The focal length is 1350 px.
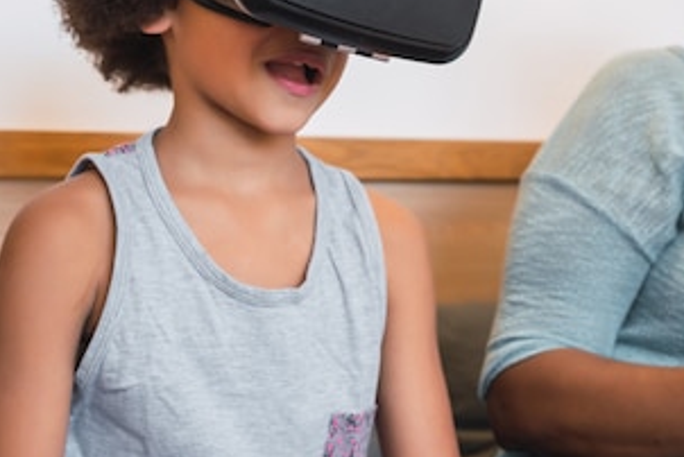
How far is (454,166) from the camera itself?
1714 millimetres

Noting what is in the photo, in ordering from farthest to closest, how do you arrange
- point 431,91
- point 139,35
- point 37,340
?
1. point 431,91
2. point 139,35
3. point 37,340

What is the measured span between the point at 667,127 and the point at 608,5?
0.71 metres

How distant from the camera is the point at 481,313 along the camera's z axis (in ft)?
5.11

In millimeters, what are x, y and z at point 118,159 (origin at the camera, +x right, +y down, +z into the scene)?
(-166, -52, 1026)

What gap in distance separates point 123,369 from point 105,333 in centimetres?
3

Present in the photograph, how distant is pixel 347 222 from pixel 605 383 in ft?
0.84

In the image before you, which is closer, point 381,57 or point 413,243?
point 381,57

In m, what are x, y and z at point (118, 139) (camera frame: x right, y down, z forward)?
(-0.24, -0.10, 1.51)

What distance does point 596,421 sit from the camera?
3.72 ft

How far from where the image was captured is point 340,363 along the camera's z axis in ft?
3.42

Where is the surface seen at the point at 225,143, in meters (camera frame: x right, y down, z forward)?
(-0.09, -0.07, 1.05)

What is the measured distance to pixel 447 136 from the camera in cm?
177

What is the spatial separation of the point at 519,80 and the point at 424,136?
0.58 ft

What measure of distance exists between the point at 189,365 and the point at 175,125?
0.19 m

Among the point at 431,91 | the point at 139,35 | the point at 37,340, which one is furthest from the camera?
the point at 431,91

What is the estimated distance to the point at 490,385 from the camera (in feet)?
4.00

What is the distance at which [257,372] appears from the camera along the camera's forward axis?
3.30 feet

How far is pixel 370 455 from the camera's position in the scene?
4.41 feet

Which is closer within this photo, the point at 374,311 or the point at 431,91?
the point at 374,311

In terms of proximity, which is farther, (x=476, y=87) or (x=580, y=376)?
(x=476, y=87)

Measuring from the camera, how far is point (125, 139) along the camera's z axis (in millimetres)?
1508

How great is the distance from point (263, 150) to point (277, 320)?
137 mm
